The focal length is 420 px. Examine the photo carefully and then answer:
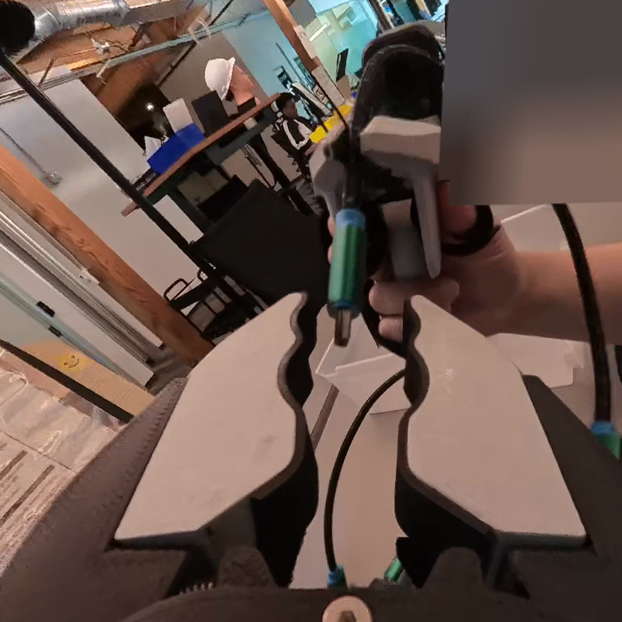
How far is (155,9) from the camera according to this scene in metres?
4.719

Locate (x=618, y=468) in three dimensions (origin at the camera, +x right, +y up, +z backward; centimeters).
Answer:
(5.3, -2.7, -6.6)

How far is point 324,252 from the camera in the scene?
52.36 inches

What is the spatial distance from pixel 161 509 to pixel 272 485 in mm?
17

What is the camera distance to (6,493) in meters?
0.398

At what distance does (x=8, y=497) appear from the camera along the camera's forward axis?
39.7 cm

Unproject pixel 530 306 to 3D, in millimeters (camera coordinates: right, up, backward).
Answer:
(141, 2, -253)

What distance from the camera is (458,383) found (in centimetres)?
8.7

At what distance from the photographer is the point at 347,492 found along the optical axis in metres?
0.485

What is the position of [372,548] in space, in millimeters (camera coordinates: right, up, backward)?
(65, -236, -403)

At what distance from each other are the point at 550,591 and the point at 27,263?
520.8cm

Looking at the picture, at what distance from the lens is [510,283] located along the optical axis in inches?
9.58

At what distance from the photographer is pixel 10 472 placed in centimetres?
40.8

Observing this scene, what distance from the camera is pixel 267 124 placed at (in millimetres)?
2990

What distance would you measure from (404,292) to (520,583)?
177 mm
